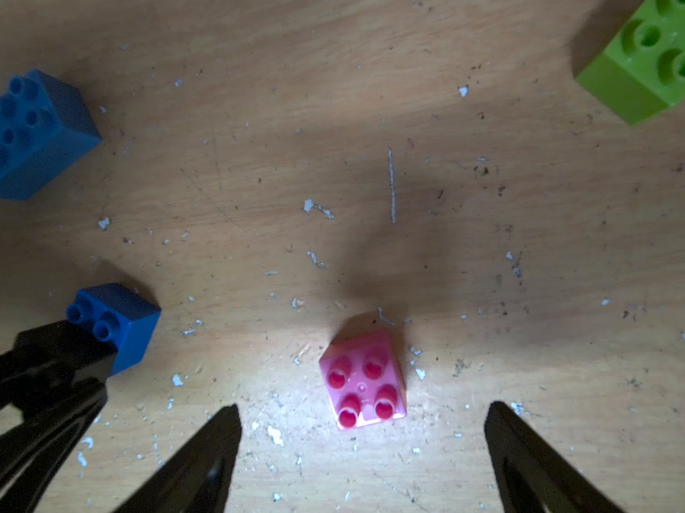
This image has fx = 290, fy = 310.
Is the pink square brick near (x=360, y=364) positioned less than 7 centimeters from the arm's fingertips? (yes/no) Yes
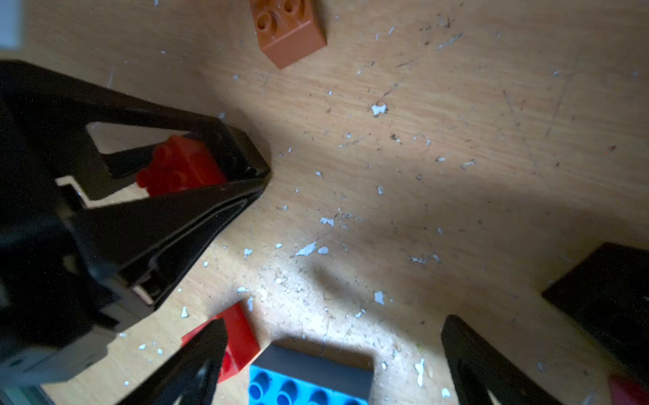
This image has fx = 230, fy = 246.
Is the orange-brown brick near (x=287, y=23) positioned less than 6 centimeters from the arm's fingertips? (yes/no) No
